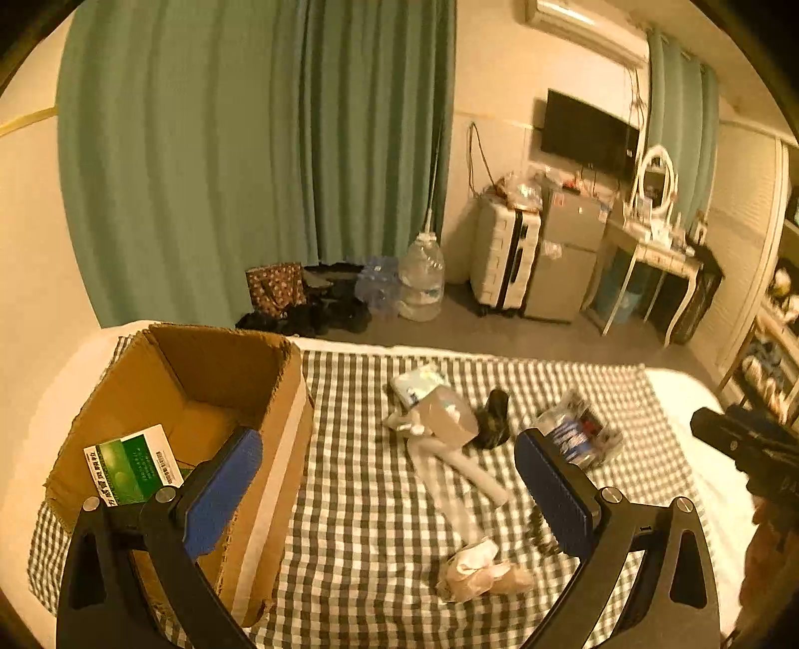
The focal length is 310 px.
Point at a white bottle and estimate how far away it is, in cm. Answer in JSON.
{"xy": [423, 264], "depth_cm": 146.2}
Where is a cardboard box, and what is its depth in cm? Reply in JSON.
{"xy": [198, 382], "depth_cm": 35.3}
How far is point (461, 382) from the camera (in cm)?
45.0
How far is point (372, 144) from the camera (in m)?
1.599
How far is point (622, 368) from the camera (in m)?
0.465
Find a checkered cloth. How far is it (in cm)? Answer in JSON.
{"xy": [367, 541], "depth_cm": 27.6}
